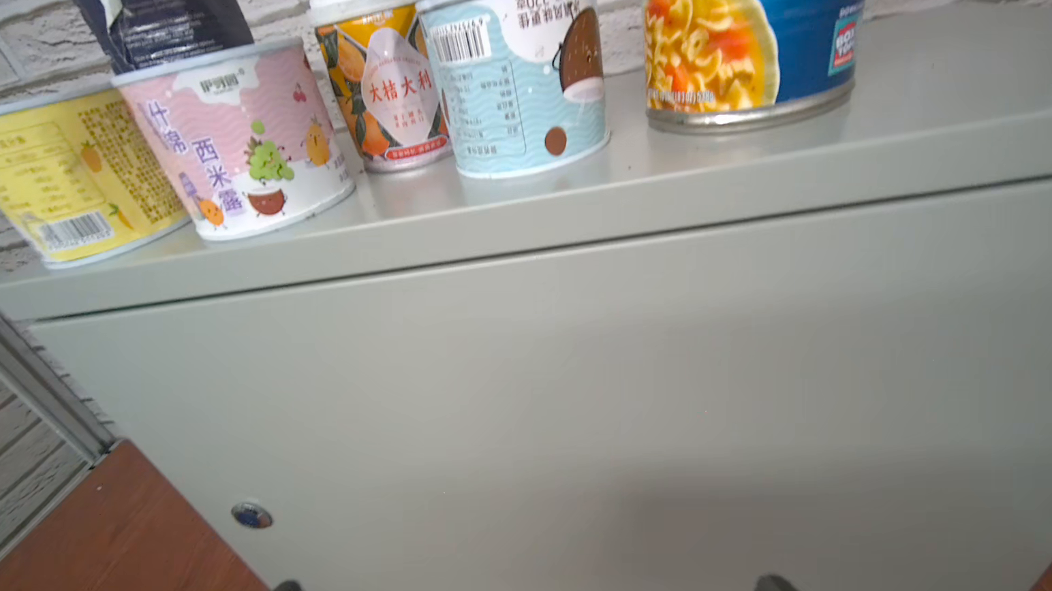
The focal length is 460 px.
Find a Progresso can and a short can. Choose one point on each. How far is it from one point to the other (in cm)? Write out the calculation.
Progresso can: at (753, 13), depth: about 15.9 cm
Short can: at (512, 30), depth: about 16.6 cm
Gap in the image plane: about 8.4 cm
Depth gap = 16.6 - 15.9 = 0.7 cm
Total distance = sqrt(gap in the image plane^2 + depth gap^2) = sqrt(8.4^2 + 0.7^2) = 8.4 cm
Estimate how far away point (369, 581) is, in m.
0.352
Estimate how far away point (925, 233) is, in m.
0.163
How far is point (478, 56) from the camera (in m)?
0.172
